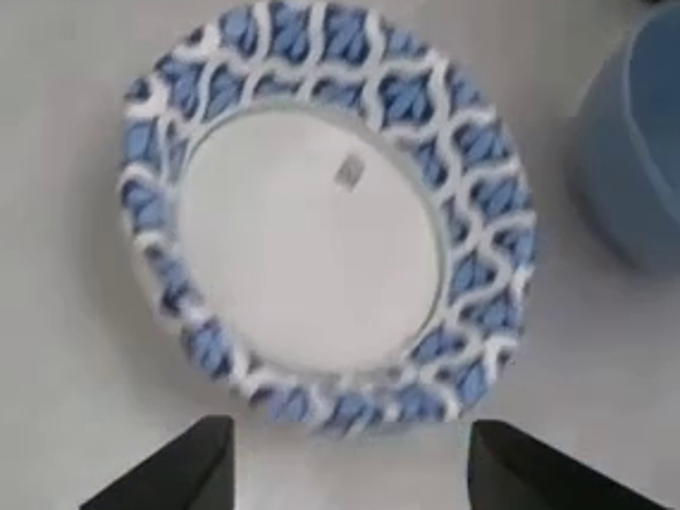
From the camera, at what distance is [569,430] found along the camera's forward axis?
40.8 cm

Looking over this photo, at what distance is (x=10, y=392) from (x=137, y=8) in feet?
0.630

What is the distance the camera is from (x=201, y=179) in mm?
335

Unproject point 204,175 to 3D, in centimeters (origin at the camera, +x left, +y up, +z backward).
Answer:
(6.0, 3.4, -33.6)

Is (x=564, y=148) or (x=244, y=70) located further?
(x=564, y=148)

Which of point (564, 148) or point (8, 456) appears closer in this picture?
point (8, 456)

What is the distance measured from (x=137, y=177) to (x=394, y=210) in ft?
0.448

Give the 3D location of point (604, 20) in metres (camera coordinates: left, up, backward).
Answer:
(-0.169, 0.151, -0.529)

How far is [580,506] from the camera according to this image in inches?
3.06

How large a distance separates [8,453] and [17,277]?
73 millimetres

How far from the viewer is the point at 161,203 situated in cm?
28.5

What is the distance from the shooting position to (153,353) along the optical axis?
326 millimetres

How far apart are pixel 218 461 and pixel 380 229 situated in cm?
28.3

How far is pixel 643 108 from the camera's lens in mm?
454

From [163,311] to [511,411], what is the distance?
20.0 cm

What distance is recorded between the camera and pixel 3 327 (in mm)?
303

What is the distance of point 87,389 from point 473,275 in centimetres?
17.3

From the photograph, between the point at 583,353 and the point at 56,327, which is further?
the point at 583,353

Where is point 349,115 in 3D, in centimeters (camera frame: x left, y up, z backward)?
(-0.3, 6.5, -37.6)

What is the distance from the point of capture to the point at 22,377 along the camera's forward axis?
0.300m

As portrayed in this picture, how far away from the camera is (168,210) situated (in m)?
0.291
